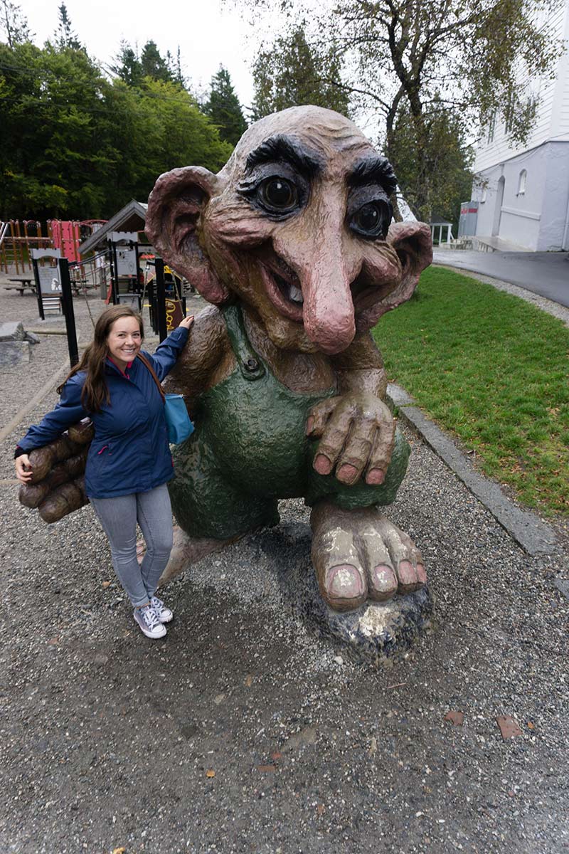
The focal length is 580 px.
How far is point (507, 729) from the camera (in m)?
1.828
